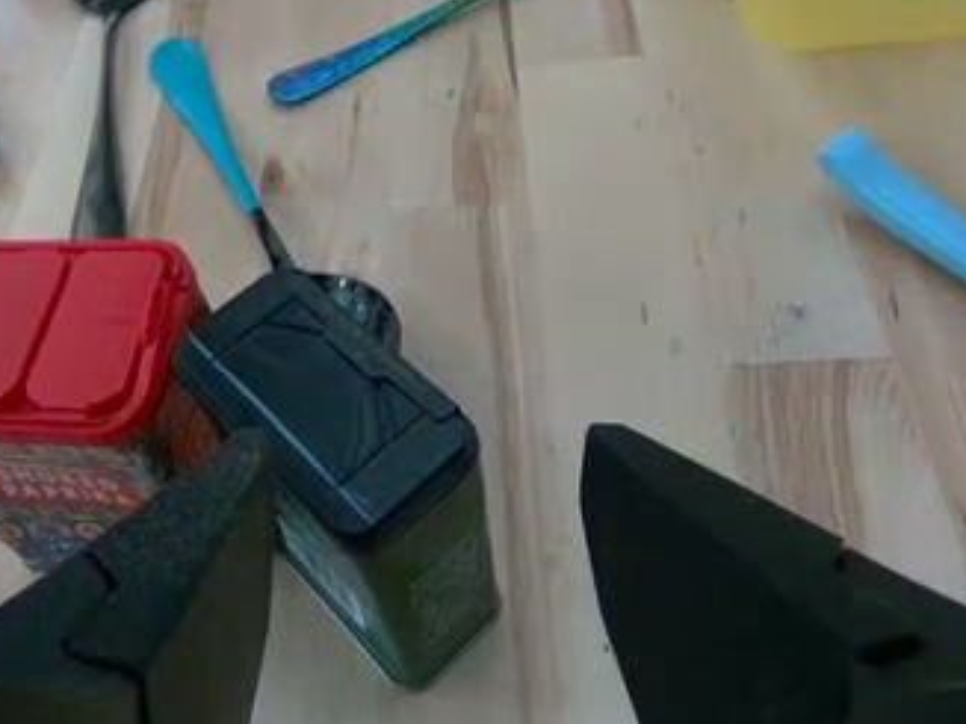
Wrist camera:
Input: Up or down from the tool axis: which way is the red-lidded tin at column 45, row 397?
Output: down
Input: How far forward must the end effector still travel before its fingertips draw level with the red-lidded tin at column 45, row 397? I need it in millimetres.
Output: ~66 millimetres
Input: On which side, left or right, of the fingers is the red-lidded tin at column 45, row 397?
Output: left
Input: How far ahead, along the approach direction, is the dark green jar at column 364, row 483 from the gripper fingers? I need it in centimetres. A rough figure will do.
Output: ~4 centimetres
